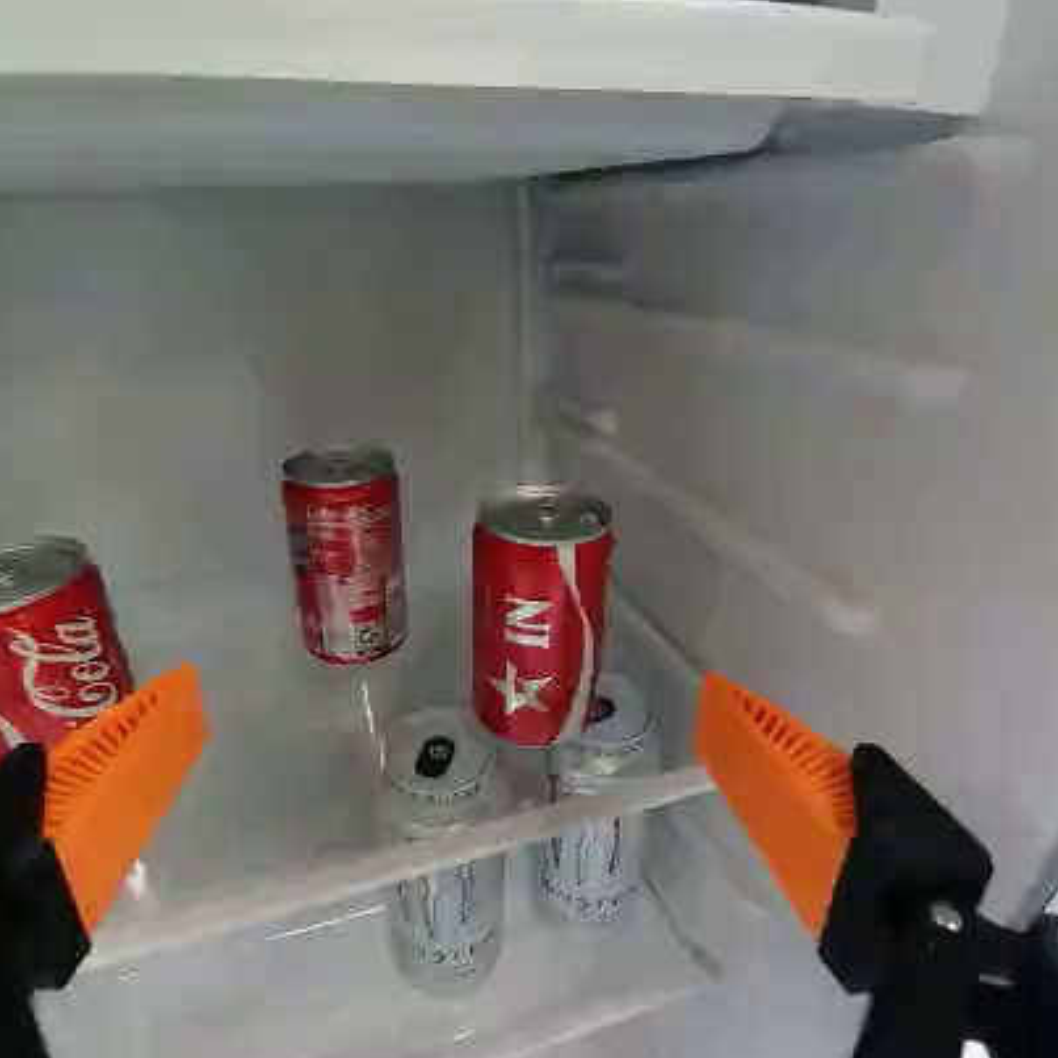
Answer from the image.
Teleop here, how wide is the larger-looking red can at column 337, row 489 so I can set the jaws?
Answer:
5.3 cm.
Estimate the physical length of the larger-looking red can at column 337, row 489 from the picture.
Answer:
10.9 cm.
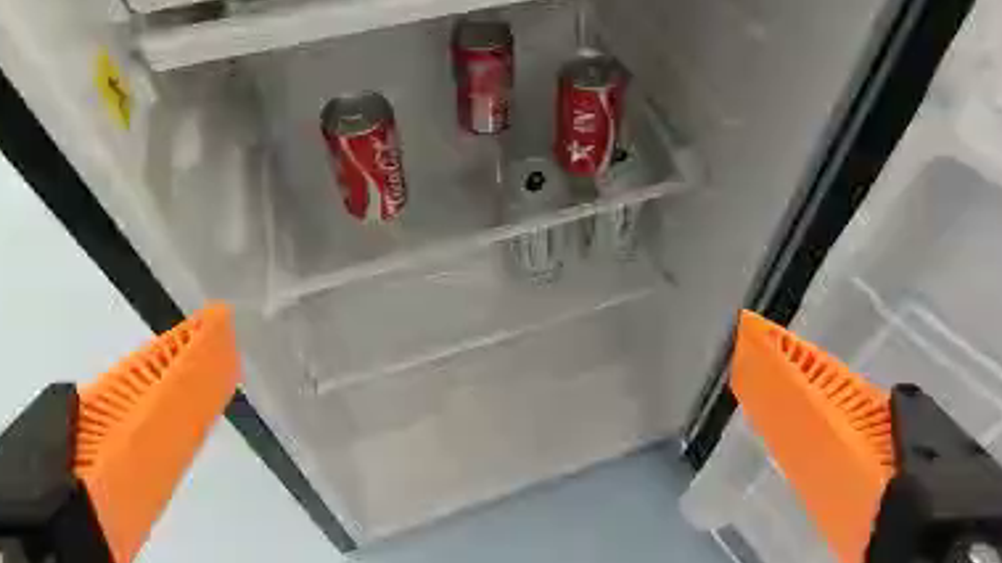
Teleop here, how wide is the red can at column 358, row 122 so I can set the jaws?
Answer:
5.2 cm.
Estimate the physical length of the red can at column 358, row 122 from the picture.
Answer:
10.8 cm.
